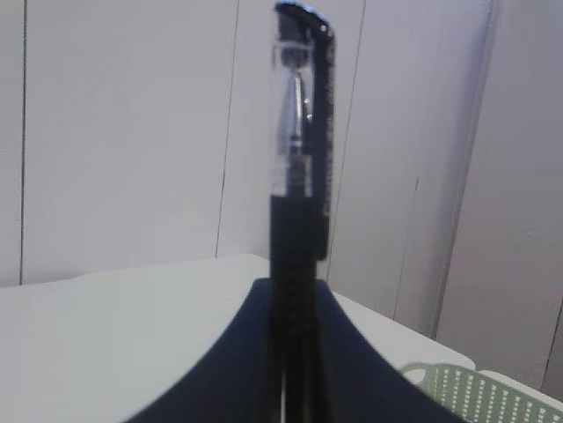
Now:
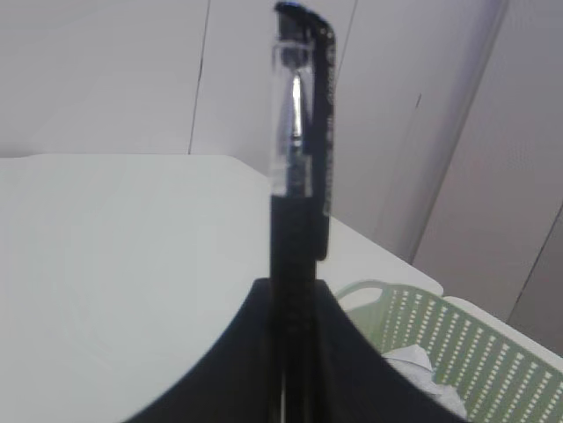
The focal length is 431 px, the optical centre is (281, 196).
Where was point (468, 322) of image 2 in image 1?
[506, 392]
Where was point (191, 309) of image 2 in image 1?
hidden
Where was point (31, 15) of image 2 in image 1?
[81, 156]
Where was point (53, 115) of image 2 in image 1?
[98, 238]
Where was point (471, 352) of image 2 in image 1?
[513, 419]
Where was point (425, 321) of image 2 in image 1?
[467, 395]
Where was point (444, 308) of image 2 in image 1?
[482, 382]
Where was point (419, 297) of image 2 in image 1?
[458, 373]
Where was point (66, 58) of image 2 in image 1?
[110, 187]
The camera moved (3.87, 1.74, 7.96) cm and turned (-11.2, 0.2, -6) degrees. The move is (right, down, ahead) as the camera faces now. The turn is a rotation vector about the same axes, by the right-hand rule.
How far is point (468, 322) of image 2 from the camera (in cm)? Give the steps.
In image 1: (506, 392)
Lens distortion: small
Without the rotation = (506, 392) rotated by (11.2, -0.2, 6) degrees = (473, 318)
Disparity in x = 473 - 468 = 5 px, too small to triangulate
Depth by eye: about 37.7 cm
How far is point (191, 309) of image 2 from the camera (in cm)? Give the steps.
In image 1: hidden, so can't triangulate
Depth by eye: about 44.6 cm
